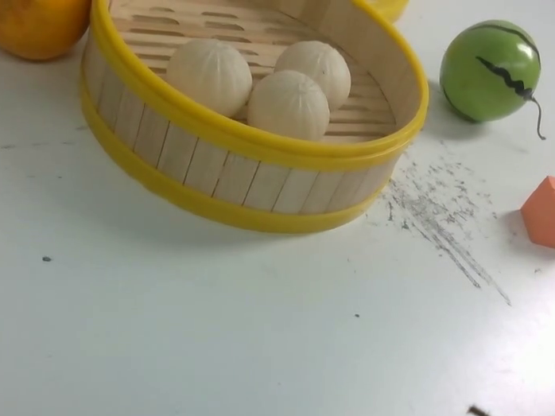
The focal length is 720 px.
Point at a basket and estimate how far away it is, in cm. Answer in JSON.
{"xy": [262, 181], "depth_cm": 41.3}
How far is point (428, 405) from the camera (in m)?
0.398
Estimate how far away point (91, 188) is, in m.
0.422
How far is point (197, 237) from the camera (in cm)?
42.4
